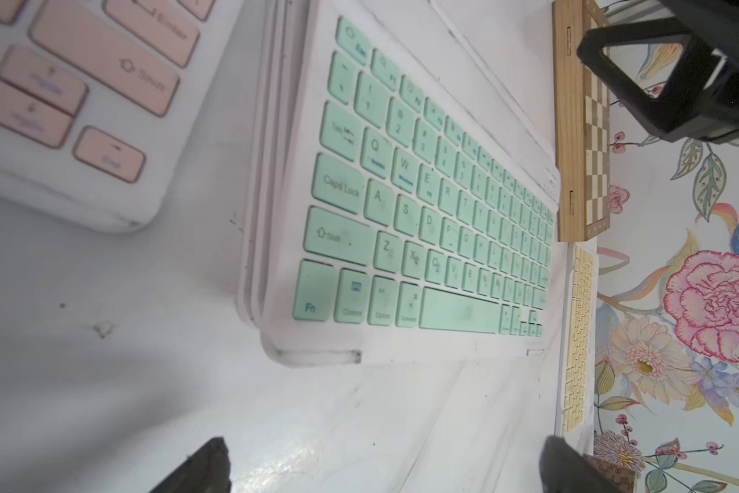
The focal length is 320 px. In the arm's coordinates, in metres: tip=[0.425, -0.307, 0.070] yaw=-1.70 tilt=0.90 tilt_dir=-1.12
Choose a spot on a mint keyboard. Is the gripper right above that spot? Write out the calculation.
Mint keyboard: at (424, 213)
Spot straight below the gripper: (290, 401)
Offset right in the picture ~ 0.051 m
Offset up in the picture ~ 0.076 m
Picture right, in the arm's axes = (cos(yaw), sin(yaw)) = (cos(-1.70), sin(-1.70)) = (-0.129, -0.992)
Picture up, in the arm's axes = (-sin(yaw), cos(yaw)) = (0.992, -0.129)
Move = offset right * picture right + offset up * picture up = 0.051 * (-0.129, -0.992) + 0.076 * (0.992, -0.129) = (0.069, -0.060) m
New position = tip + move = (0.425, -0.307) + (0.069, -0.060) = (0.494, -0.367) m
Length of the move = sqrt(0.069**2 + (-0.060)**2) = 0.091 m
Lined up (within 0.02 m)? 0.091 >= 0.02, so no
